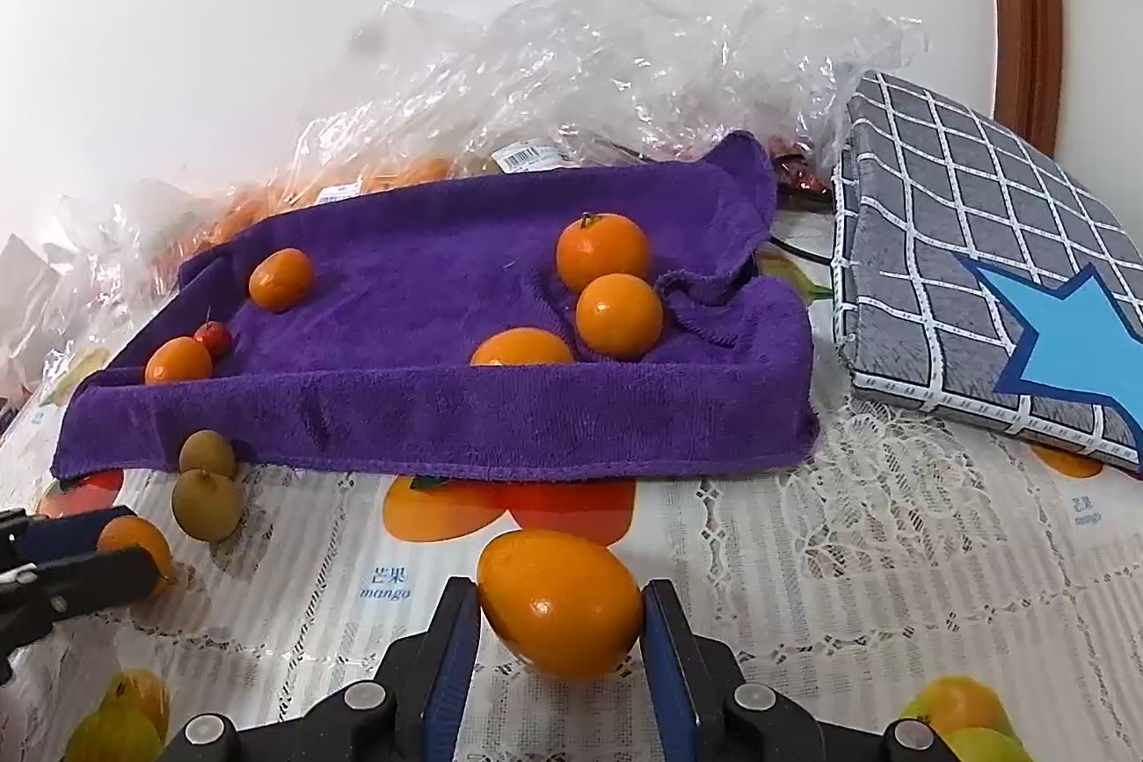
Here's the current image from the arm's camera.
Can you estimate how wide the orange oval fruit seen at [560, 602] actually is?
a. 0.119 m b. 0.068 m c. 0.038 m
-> c.
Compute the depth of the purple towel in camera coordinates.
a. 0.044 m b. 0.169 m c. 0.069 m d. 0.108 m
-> b.
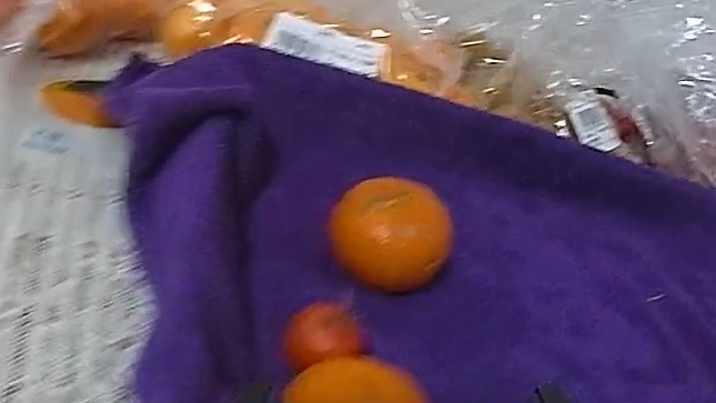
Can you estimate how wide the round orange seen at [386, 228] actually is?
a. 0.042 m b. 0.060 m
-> a.
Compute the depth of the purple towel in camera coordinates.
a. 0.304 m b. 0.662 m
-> a.
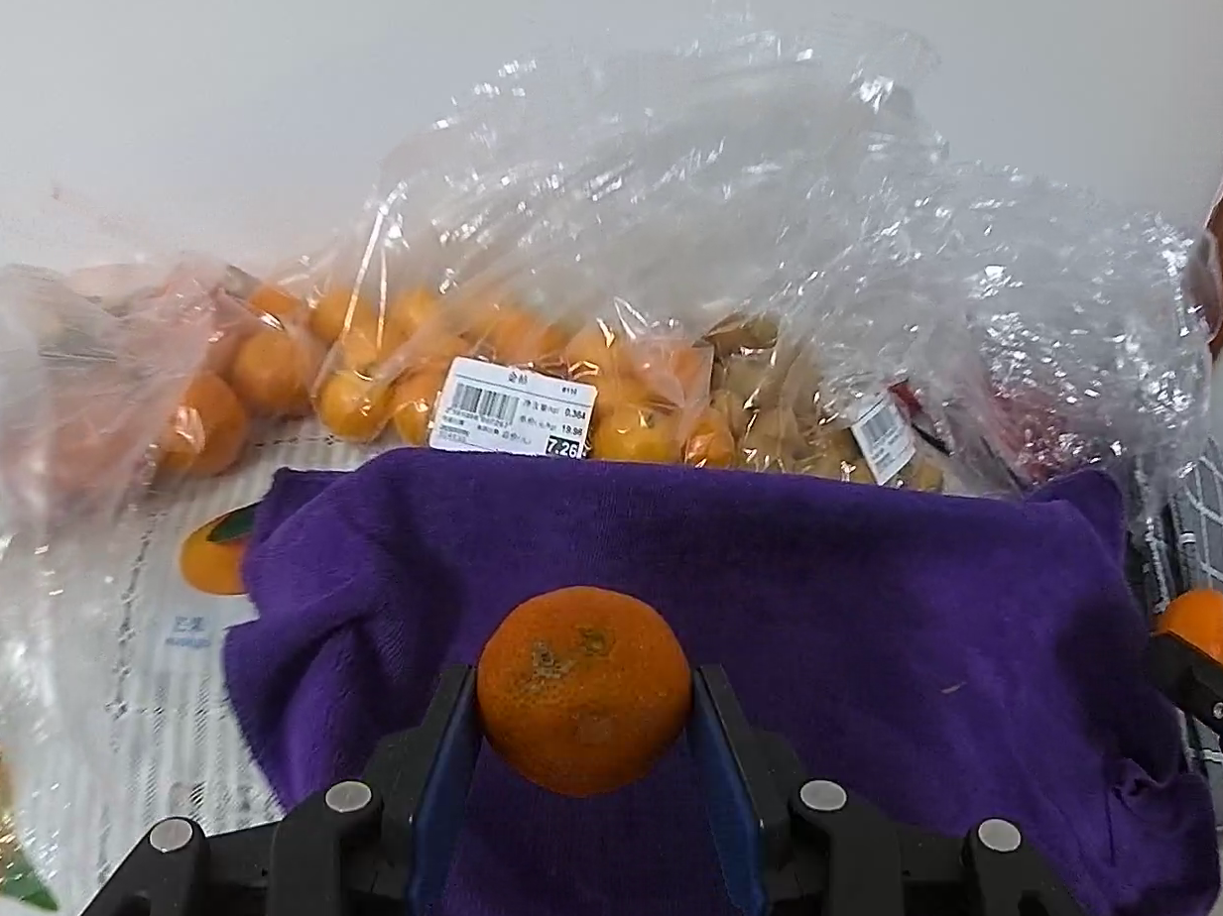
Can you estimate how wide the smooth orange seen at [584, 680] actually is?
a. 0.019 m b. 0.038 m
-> b.
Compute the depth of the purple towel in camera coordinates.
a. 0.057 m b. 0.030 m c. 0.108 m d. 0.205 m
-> d.
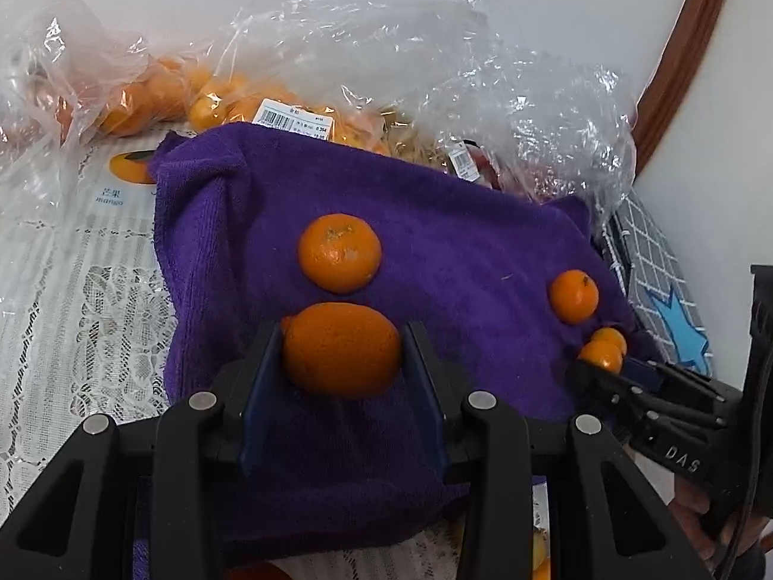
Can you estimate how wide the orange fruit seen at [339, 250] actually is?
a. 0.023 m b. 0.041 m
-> b.
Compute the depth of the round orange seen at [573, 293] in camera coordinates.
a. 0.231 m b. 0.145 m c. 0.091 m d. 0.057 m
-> a.
